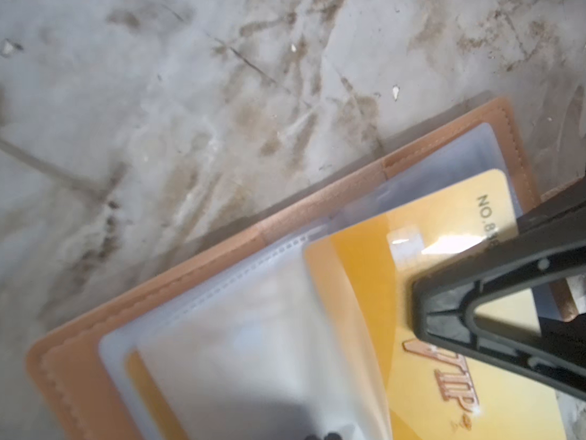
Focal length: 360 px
| the surface at column 443, row 16 depth estimate | 129 mm |
| the surface at column 53, row 254 camera range | 87 mm |
| depth reading for the surface at column 497, row 269 | 83 mm |
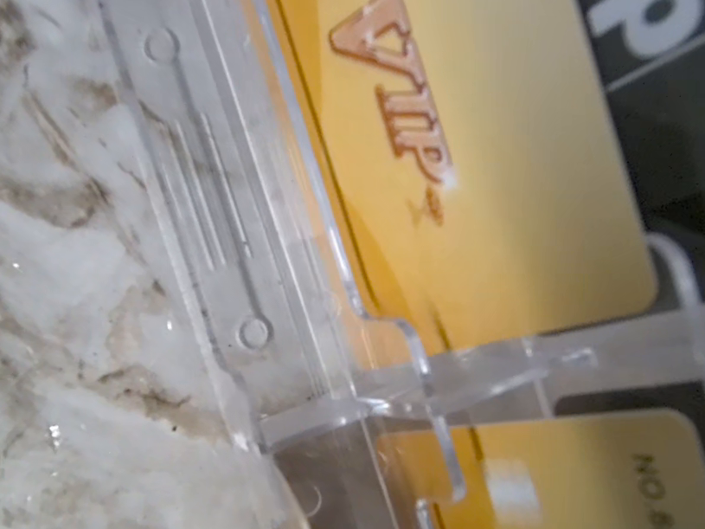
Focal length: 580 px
| the surface at column 124, row 338 depth estimate | 123 mm |
| the surface at column 609, row 23 camera range | 76 mm |
| depth reading for the surface at column 91, row 178 | 126 mm |
